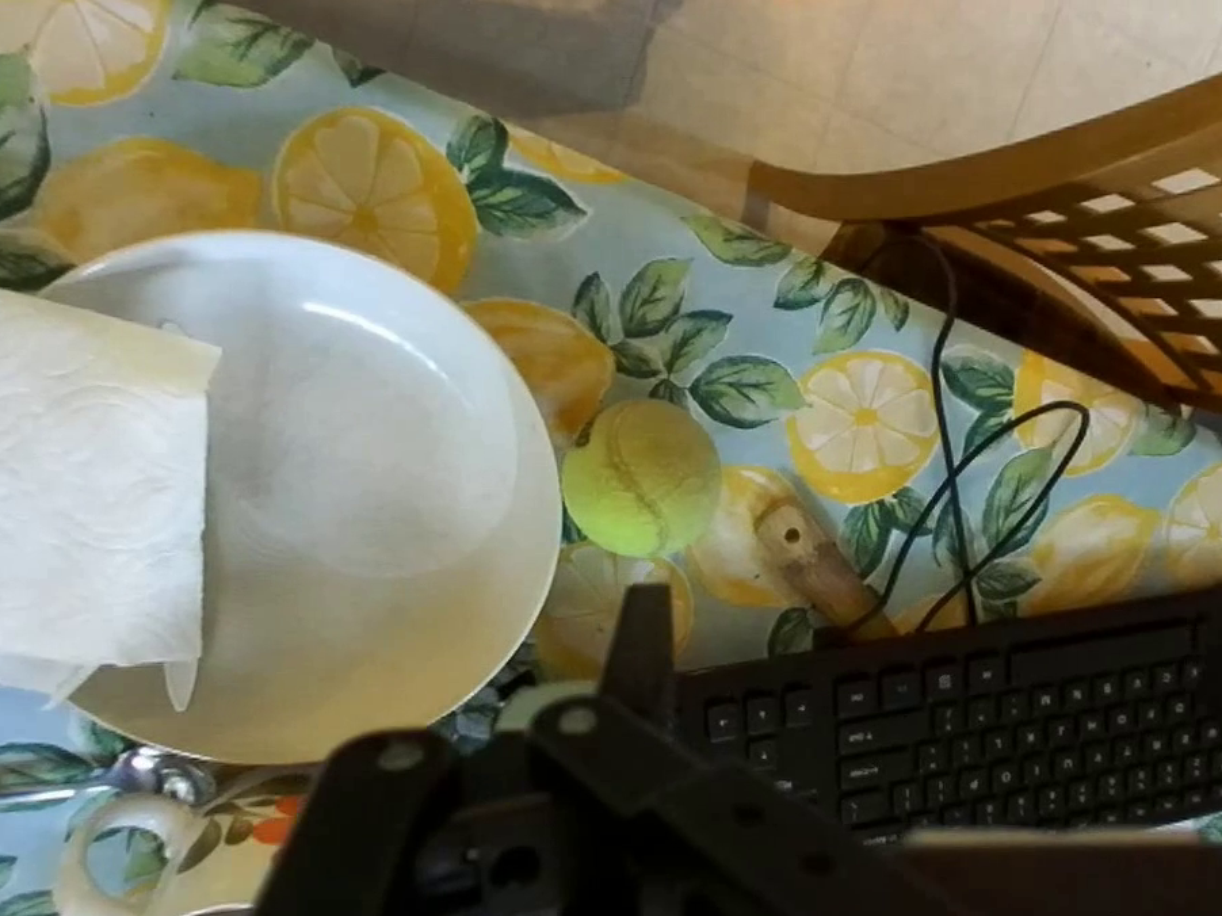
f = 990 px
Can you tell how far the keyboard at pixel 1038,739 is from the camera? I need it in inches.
The depth is 20in.

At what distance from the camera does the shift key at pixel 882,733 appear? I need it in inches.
19in from the camera.

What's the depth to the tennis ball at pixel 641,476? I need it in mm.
That's 453mm.

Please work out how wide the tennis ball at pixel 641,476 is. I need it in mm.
Somewhere near 72mm.

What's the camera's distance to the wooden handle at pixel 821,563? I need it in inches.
Around 19in.

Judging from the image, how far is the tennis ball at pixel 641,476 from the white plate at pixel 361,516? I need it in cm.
Around 12cm.

